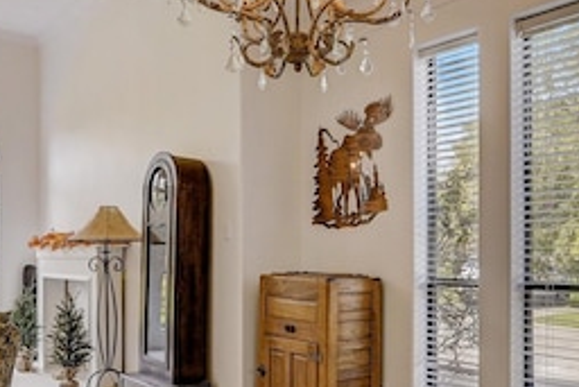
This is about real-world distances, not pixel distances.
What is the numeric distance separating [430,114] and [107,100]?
364 centimetres

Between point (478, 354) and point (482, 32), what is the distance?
5.85 feet

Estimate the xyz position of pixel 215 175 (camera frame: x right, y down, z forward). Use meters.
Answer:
(-0.52, -0.11, 4.63)

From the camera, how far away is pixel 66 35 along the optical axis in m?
7.29

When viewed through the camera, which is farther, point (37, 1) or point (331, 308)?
point (37, 1)

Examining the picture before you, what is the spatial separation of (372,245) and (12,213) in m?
5.18

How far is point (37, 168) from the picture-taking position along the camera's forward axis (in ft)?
25.4

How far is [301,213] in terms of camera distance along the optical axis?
15.0 feet

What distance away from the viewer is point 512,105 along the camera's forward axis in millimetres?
3292

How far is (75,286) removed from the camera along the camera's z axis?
260 inches

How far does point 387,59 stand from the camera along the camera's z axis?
3.97 metres

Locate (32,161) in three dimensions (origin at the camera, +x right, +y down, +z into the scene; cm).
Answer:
(-304, -34, 773)

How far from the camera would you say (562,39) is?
317 centimetres

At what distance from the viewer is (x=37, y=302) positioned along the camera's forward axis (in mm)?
7151

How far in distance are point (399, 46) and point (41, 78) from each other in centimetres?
538

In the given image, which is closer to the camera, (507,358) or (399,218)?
(507,358)

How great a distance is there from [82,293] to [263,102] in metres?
3.24

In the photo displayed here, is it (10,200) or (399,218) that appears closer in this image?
(399,218)

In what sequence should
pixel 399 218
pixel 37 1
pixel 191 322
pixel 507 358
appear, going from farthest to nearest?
pixel 37 1 > pixel 191 322 > pixel 399 218 > pixel 507 358

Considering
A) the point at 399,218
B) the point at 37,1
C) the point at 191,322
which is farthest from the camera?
the point at 37,1

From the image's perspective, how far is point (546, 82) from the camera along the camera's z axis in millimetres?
3214

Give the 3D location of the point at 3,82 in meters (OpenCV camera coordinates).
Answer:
(-3.32, -1.26, 7.67)

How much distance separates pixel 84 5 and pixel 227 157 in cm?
331
